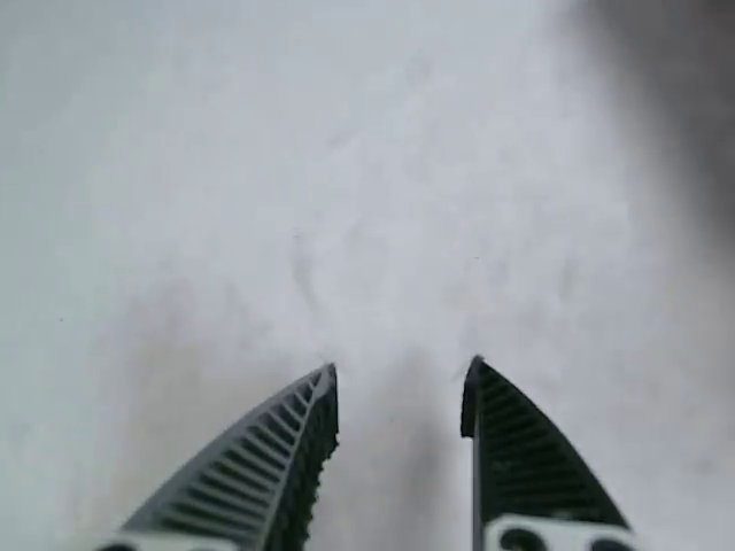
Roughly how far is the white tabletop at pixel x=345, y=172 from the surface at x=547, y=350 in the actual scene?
0.101 metres
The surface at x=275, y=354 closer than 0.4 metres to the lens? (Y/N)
Y
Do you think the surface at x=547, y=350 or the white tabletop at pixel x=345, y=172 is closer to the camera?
the surface at x=547, y=350
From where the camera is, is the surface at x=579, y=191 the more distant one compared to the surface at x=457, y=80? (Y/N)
N
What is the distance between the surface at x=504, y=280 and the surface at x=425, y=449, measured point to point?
0.059 metres
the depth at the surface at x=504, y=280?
0.169 metres
